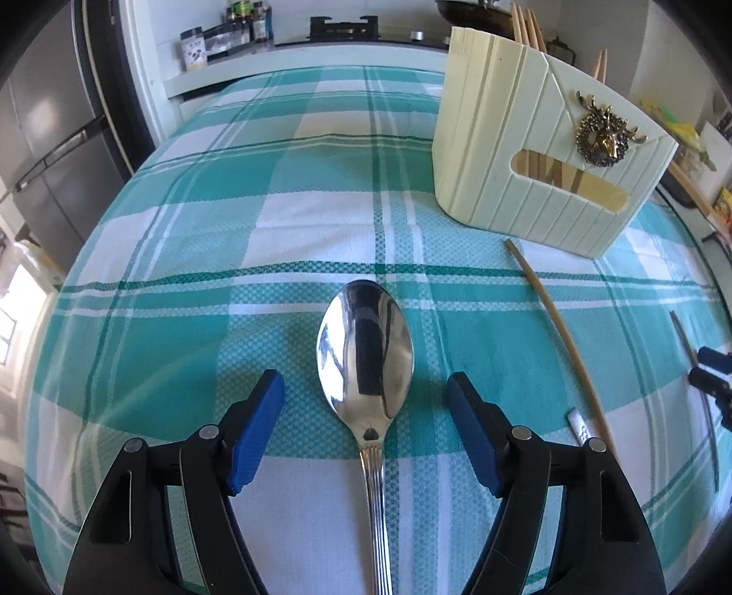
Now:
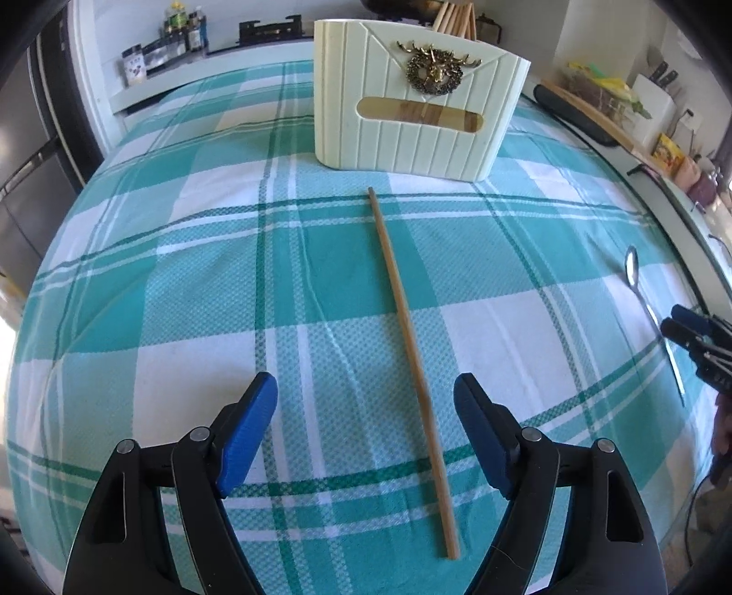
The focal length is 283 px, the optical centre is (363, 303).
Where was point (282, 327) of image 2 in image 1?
[420, 458]
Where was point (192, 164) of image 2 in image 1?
[270, 180]
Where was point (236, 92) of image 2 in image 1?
[312, 92]
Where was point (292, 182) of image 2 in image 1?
[417, 238]
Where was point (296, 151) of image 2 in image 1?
[408, 187]
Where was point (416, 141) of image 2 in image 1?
[560, 211]
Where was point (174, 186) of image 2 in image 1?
[247, 207]
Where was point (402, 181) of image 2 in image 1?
[535, 252]
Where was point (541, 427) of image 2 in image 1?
hidden
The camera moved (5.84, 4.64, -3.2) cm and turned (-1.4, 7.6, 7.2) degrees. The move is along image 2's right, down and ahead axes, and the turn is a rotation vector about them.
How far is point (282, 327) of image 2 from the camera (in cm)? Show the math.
In image 1: (420, 458)
Lens distortion: too large to triangulate
Depth by eye ≈ 13.9 cm
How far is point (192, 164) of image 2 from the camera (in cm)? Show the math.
In image 1: (270, 180)
Lens distortion: too large to triangulate
Depth by eye ≈ 21.5 cm
